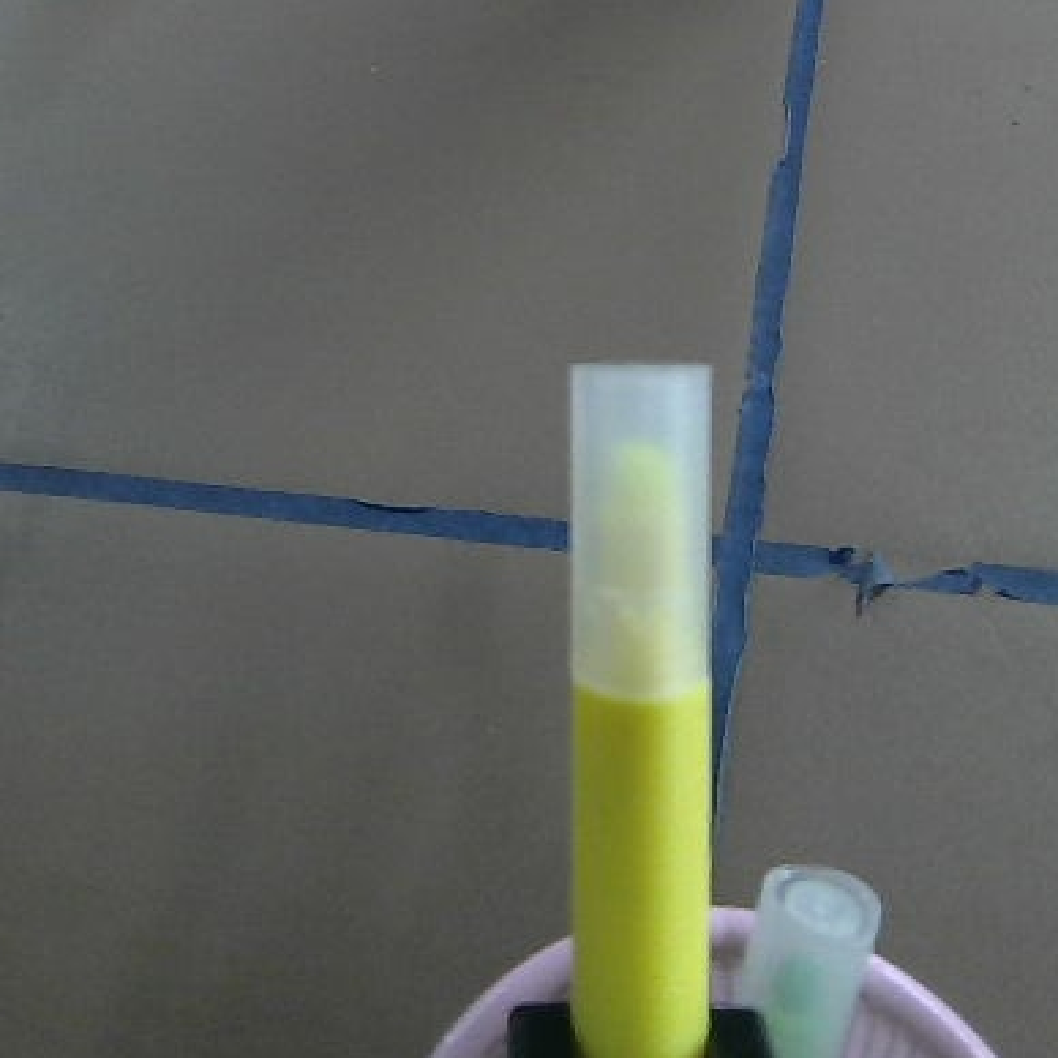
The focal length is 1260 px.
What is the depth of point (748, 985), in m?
0.168
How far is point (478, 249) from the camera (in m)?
0.429
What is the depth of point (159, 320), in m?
0.430
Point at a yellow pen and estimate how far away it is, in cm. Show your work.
Position in the image: (642, 415)
Opposite edges: (573, 714), (710, 714)
Apparent span = 710 - 573 = 137 px
Real span ~ 1.4 cm
Depth = focal length * real span / apparent span = 1260 * 1.4 / 137 = 12.9 cm
